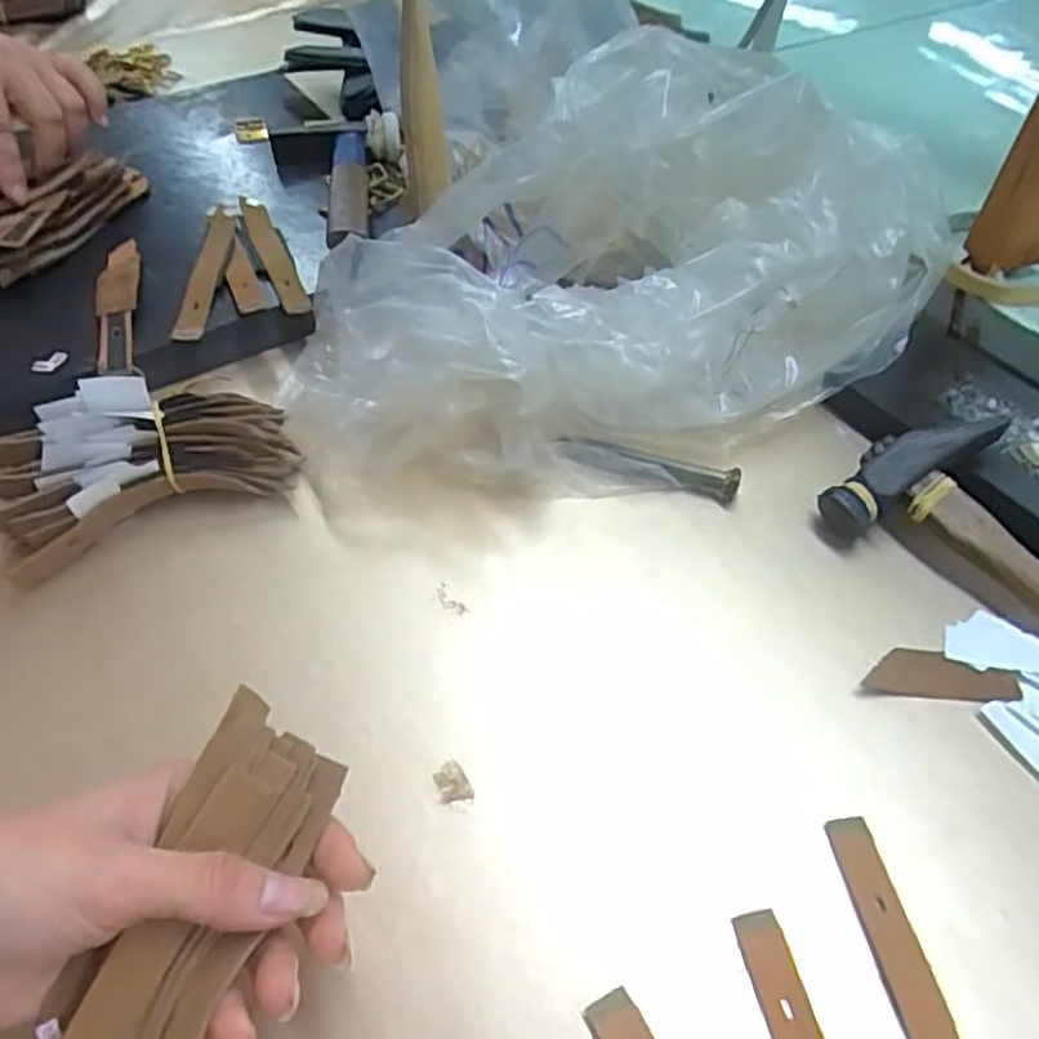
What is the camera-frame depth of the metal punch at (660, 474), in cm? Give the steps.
Opposite edges: (562, 452), (738, 488)
Actual span across the line of sight ≈ 9.3 cm
Apparent span = √((738 − 562)² + (488 − 452)²) = 180 px
Focal length ≈ 800 px
Depth = focal length × actual span / apparent span = 800 × 9.3 / 180 = 41.3 cm
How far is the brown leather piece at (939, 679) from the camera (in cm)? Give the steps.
Opposite edges: (860, 681), (1021, 692)
Actual span across the line of sight ≈ 6.9 cm
Apparent span = √((1021 − 860)² + (692 − 681)²) = 161 px
Depth = focal length × actual span / apparent span = 800 × 6.9 / 161 = 34.3 cm
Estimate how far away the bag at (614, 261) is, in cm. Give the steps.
Opposite edges: (321, 484), (919, 150)
Actual span across the line of sight ≈ 37.7 cm
Apparent span = √((919 − 321)² + (484 − 150)²) = 685 px
Depth = focal length × actual span / apparent span = 800 × 37.7 / 685 = 44.0 cm
